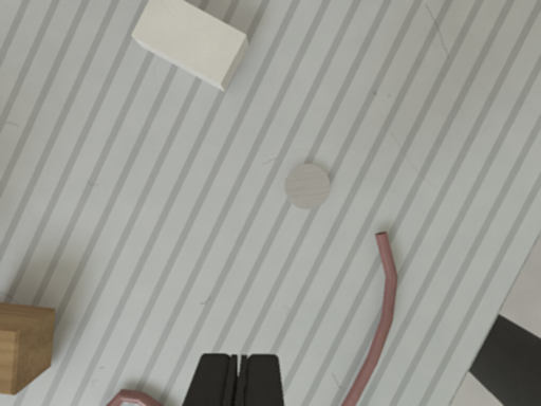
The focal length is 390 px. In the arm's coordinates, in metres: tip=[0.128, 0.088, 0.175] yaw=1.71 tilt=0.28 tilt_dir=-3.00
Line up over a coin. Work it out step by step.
Coin: pixel (306, 186)
Spot straight below the gripper: (255, 297)
Gap right in the image ≈ 0.025 m
Gap up in the image ≈ 0.055 m
Image right, in the arm's axes = (cos(yaw), sin(yaw)) = (cos(1.71), sin(1.71)) = (-0.139, 0.990)
Image up, in the arm's axes = (-sin(yaw), cos(yaw)) = (-0.990, -0.139)
Move = gap right × image right + gap up × image up = 0.025 × (-0.139, 0.990) + 0.055 × (-0.990, -0.139) = (-0.058, 0.017) m
Goal = tip + move = (0.128, 0.088) + (-0.058, 0.017) = (0.070, 0.105) m
Distance to move = √((-0.058)² + 0.017²) = 0.060 m
Already lined up (within 0.02 m)? 0.060 ≥ 0.02, so no
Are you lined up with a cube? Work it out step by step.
Cube: pixel (24, 345)
Spot straight below the gripper: (255, 297)
Gap right in the image ≈ -0.100 m
Gap up in the image ≈ -0.015 m
Image right, in the arm's axes = (cos(yaw), sin(yaw)) = (cos(1.71), sin(1.71)) = (-0.139, 0.990)
Image up, in the arm's axes = (-sin(yaw), cos(yaw)) = (-0.990, -0.139)
Move = gap right × image right + gap up × image up = -0.100 × (-0.139, 0.990) + (-0.015) × (-0.990, -0.139) = (0.029, -0.097) m
Goal = tip + move = (0.128, 0.088) + (0.029, -0.097) = (0.157, -0.009) m
Distance to move = √(0.029² + (-0.097)²) = 0.101 m
Lined up (within 0.02 m)? 0.101 ≥ 0.02, so no
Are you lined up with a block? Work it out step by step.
Block: pixel (191, 40)
Spot straight below the gripper: (255, 297)
Gap right in the image ≈ -0.028 m
Gap up in the image ≈ 0.120 m
Image right, in the arm's axes = (cos(yaw), sin(yaw)) = (cos(1.71), sin(1.71)) = (-0.139, 0.990)
Image up, in the arm's axes = (-sin(yaw), cos(yaw)) = (-0.990, -0.139)
Move = gap right × image right + gap up × image up = -0.028 × (-0.139, 0.990) + 0.120 × (-0.990, -0.139) = (-0.115, -0.044) m
Goal = tip + move = (0.128, 0.088) + (-0.115, -0.044) = (0.013, 0.044) m
Distance to move = √((-0.115)² + (-0.044)²) = 0.123 m
Lined up (within 0.02 m)? 0.123 ≥ 0.02, so no
